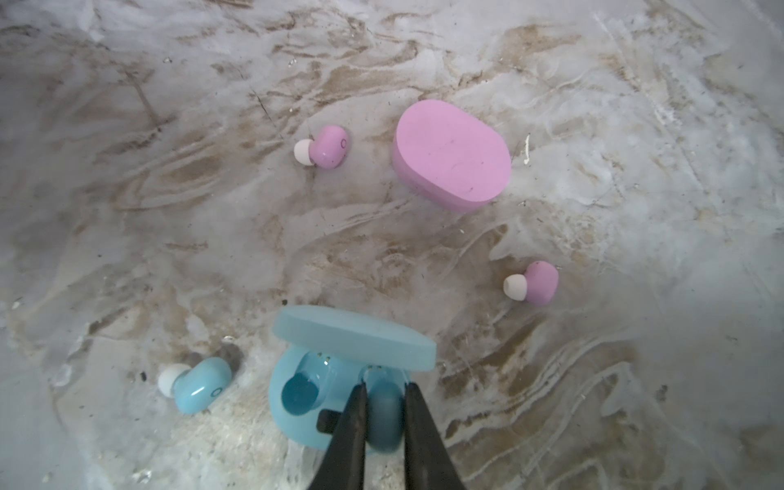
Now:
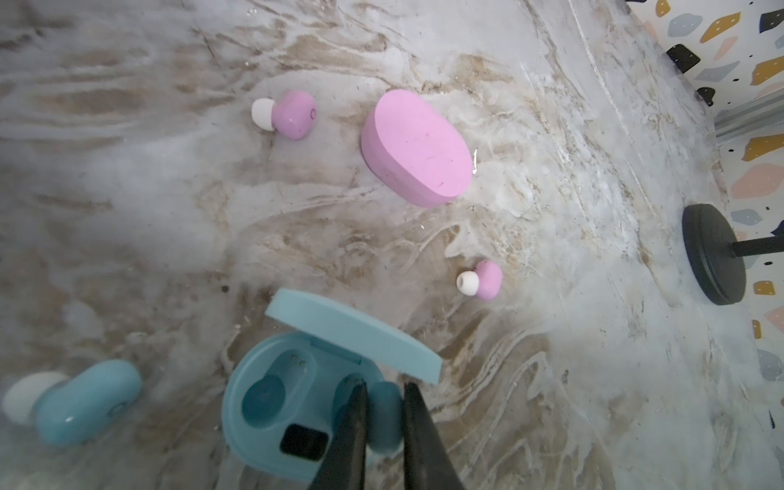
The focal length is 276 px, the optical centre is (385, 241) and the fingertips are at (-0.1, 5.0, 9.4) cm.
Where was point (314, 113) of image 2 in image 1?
[344, 142]
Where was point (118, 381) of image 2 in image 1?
[216, 373]
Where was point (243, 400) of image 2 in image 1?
[282, 393]
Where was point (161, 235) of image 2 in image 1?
[239, 263]
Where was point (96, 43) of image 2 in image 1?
[190, 126]
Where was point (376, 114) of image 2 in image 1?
[397, 132]
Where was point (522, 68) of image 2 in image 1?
[596, 19]
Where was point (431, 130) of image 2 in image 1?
[457, 135]
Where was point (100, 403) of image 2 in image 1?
[206, 387]
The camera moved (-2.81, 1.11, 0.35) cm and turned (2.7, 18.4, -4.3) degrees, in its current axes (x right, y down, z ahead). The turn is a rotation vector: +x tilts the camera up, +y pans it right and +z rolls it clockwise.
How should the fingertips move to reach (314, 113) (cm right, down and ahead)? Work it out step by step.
In image 1: (344, 142)
Lens distortion: small
Without the rotation = (344, 142) rotated by (-2.7, -18.4, 4.3) degrees = (255, 141)
Parallax in x = 255 − 314 = -59 px
Pixels from centre = 255 − 385 = -130 px
Depth = (focal length × move right − pixels from centre × move ahead) ÷ parallax = (276 × (-2.81) − (-130) × 0.35) ÷ (-59) = (-775.56 − (-45.5)) ÷ (-59) = -730.06 ÷ (-59) = 12.4 cm
Right of the camera ≈ -3.2 cm
Down from the camera ≈ -5.4 cm
Offset = (right, down, depth) − fingertips = (-3.2, -5.4, 12.4) − (-0.1, 5.0, 9.4) = (-3.1, -10.4, 3.0) cm
Is that point where the fingertips would close? no
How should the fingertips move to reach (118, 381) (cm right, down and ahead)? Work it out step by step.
In image 1: (216, 373)
Lens distortion: small
Without the rotation = (216, 373) rotated by (-2.7, -18.4, 4.3) degrees = (33, 416)
Parallax in x = 33 − 118 = -85 px
Pixels from centre = 33 − 385 = -352 px
Depth = (focal length × move right − pixels from centre × move ahead) ÷ parallax = (276 × (-2.81) − (-352) × 0.35) ÷ (-85) = (-775.56 − (-123.2)) ÷ (-85) = -652.36 ÷ (-85) = 7.7 cm
Right of the camera ≈ -7.4 cm
Down from the camera ≈ 3.7 cm
Offset = (right, down, depth) − fingertips = (-7.4, 3.7, 7.7) − (-0.1, 5.0, 9.4) = (-7.3, -1.3, -1.7) cm
Is that point where the fingertips would close? no
